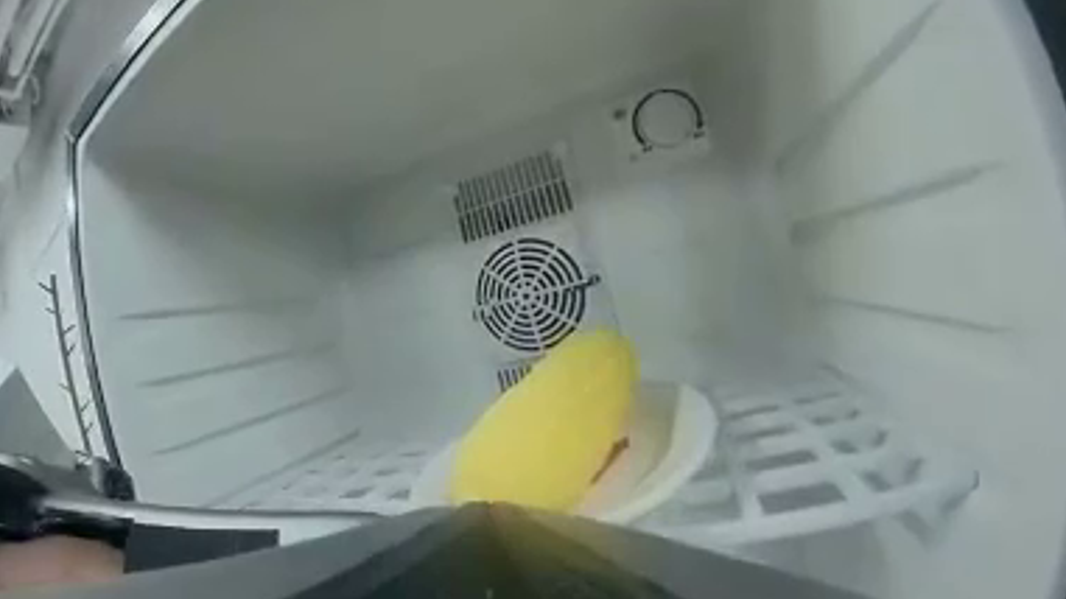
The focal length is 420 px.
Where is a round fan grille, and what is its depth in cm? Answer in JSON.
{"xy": [527, 289], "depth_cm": 29.0}
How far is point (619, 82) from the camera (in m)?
0.258
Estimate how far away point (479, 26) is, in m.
0.192
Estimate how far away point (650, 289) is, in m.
0.265
